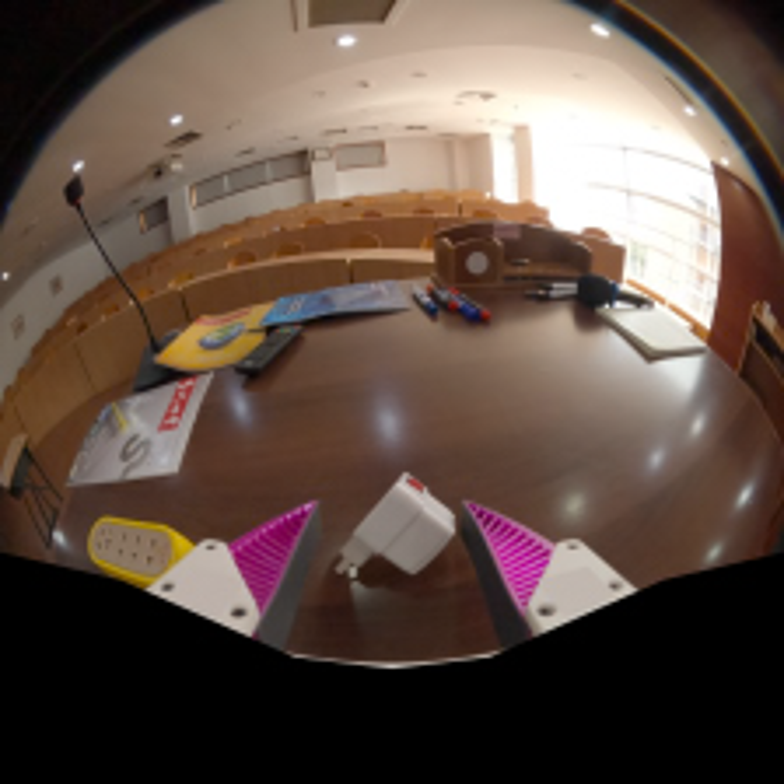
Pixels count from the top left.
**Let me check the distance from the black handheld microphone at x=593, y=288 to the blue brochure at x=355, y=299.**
20.2 in

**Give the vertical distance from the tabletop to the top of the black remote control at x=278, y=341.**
0.8 in

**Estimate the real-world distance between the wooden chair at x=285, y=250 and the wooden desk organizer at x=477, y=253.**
109.4 in

